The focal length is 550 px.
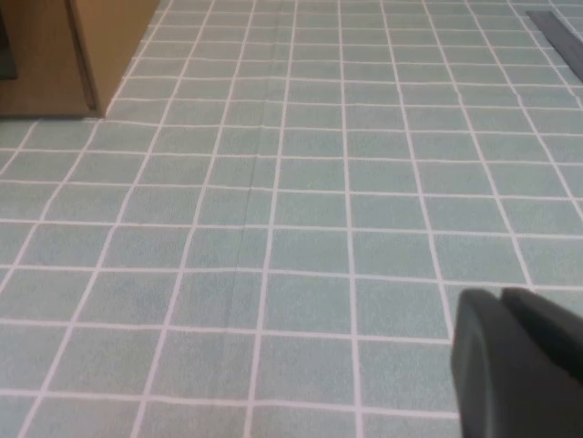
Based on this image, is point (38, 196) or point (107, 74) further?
point (107, 74)

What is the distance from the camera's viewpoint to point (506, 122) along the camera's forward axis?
44.3 cm

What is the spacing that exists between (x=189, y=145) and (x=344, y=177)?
122 mm

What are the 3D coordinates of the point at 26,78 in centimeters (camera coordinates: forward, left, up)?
(43.2, 20.0, 11.5)

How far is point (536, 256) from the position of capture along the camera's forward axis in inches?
12.82

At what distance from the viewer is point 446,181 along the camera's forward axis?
0.38m

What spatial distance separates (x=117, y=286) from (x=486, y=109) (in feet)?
1.08

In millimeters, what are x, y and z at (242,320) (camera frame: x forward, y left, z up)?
(288, 22, -50)

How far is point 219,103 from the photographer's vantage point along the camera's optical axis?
0.47 m

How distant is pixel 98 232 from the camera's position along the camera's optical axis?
13.43 inches

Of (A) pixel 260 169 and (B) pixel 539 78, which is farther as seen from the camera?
(B) pixel 539 78

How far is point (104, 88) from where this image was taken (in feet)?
1.49

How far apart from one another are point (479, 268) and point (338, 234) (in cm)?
8.4

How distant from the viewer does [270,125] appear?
0.44m

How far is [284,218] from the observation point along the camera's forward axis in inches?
13.87

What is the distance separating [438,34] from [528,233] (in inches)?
12.37

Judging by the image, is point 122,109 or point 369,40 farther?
point 369,40
